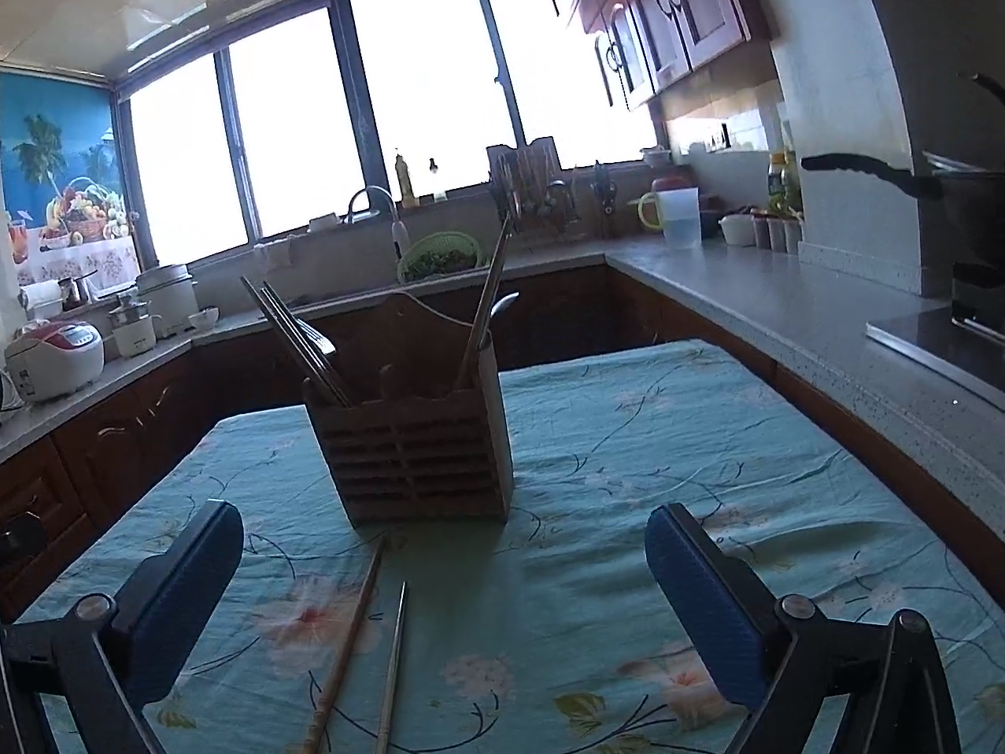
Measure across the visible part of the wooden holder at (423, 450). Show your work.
True size ≈ 18.7 cm
Edges: (387, 300), (423, 518)
Apparent size = √((423 - 387)² + (518 - 300)²) = 221 px
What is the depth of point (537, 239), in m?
1.735
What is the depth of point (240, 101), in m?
2.002
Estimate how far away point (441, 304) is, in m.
1.456
